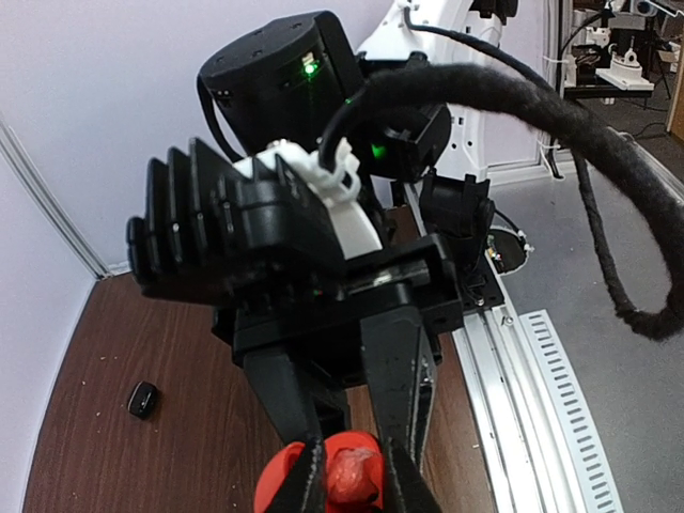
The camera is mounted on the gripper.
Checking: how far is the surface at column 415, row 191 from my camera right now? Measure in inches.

Roughly 23.9 inches from the viewpoint.

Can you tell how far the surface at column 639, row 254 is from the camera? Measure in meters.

The surface at column 639, row 254 sits about 0.431 meters away.

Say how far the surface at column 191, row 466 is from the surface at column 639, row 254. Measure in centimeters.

Estimated: 69.5 centimeters.

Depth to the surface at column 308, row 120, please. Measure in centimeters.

It's roughly 14.1 centimeters from the lens.

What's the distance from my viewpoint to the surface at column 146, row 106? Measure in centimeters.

About 49.8 centimeters.

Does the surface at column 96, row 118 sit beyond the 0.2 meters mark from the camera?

yes

